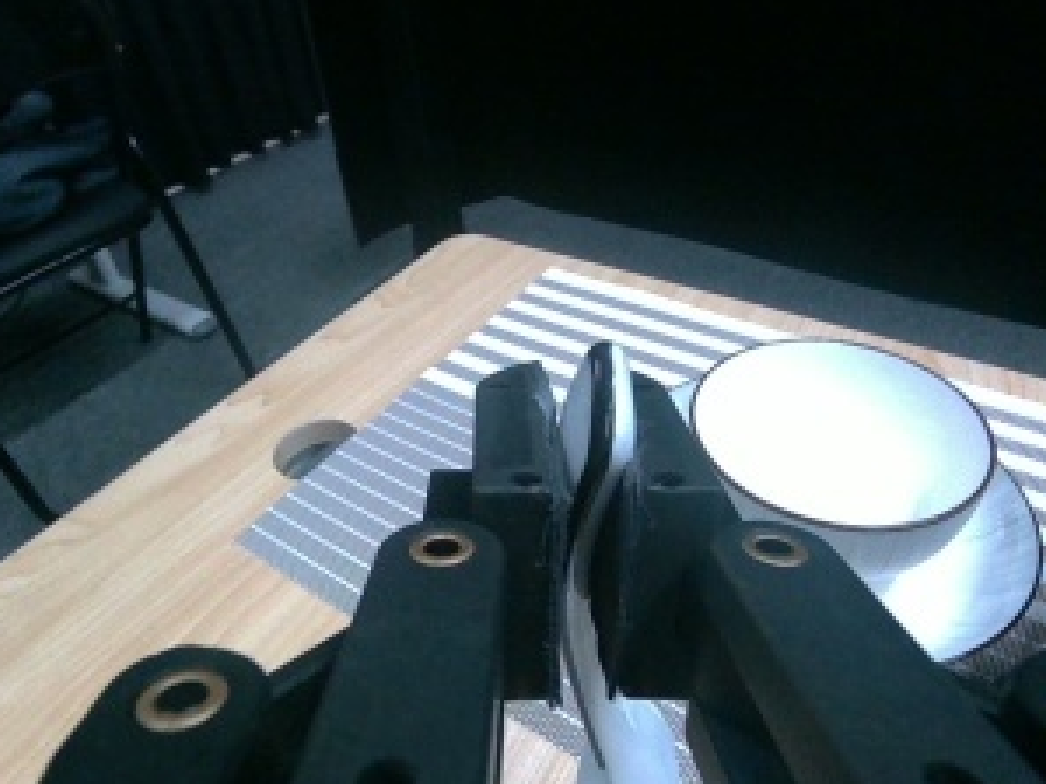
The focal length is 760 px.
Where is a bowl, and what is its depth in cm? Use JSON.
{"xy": [841, 428], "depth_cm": 34.2}
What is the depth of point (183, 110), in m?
2.13
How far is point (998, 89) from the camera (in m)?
1.07
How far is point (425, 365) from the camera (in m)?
0.48
